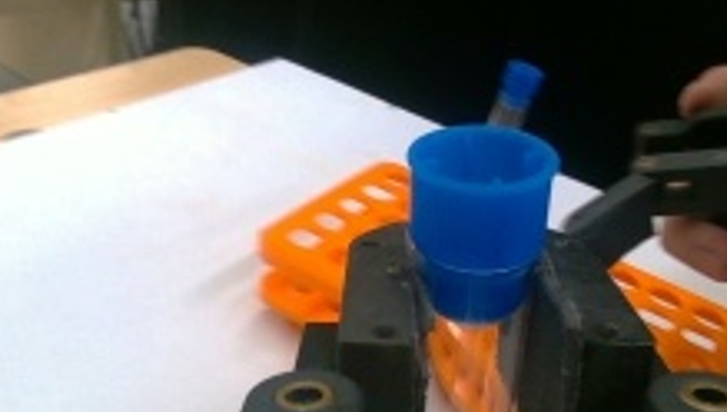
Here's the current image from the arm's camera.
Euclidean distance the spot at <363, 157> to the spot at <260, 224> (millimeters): 125
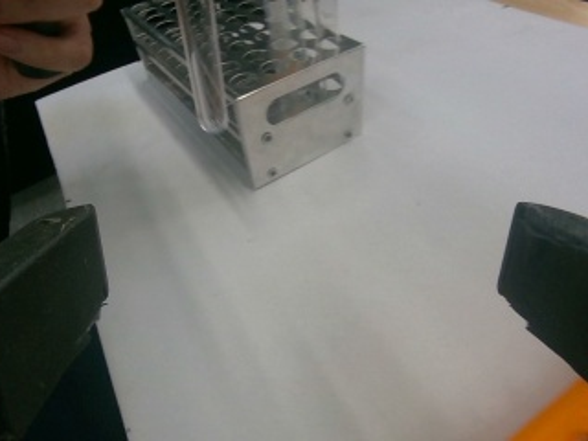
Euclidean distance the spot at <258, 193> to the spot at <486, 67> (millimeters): 247
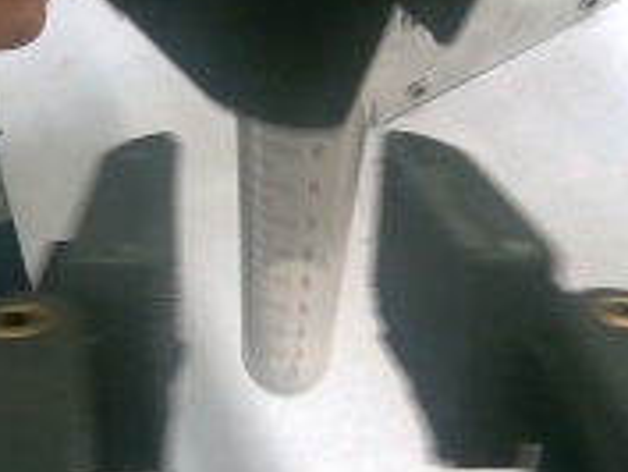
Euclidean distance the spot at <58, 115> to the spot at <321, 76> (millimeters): 256
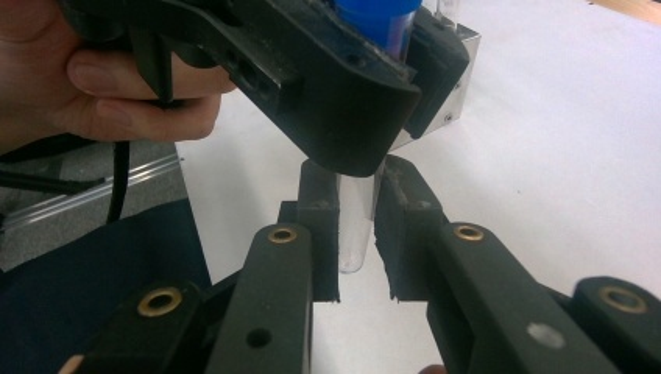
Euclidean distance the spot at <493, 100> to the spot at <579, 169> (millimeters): 93
